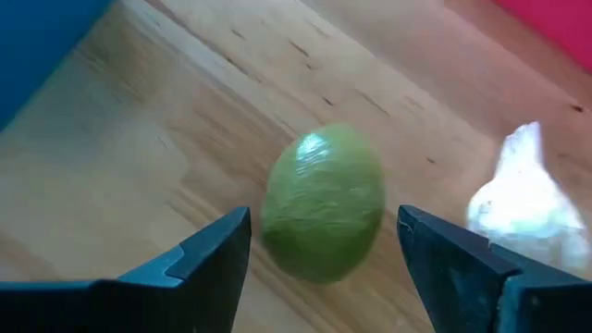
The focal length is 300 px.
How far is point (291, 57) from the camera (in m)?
0.145
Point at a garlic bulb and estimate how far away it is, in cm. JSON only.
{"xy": [523, 213], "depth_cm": 11.5}
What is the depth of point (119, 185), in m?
0.137
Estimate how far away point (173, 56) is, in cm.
14.2
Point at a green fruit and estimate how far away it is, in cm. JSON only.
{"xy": [324, 204], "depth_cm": 10.8}
